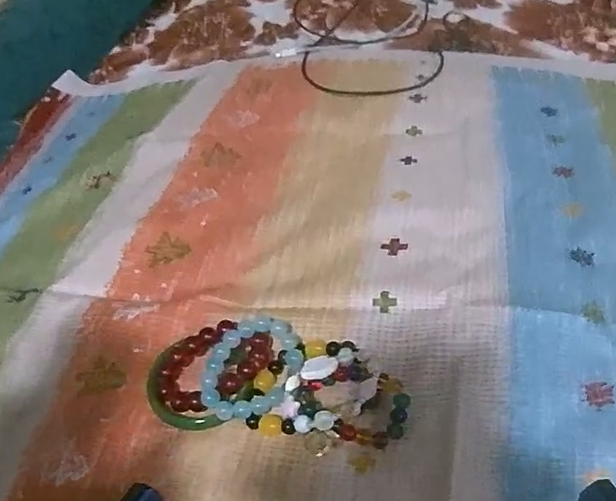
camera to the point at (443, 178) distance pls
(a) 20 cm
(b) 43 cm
(b) 43 cm
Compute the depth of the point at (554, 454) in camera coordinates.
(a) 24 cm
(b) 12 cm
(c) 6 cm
(a) 24 cm
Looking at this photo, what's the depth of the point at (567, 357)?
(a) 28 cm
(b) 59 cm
(a) 28 cm
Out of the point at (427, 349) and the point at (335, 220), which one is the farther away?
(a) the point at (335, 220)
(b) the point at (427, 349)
(a) the point at (335, 220)
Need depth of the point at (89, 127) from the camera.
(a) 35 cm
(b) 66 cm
(b) 66 cm
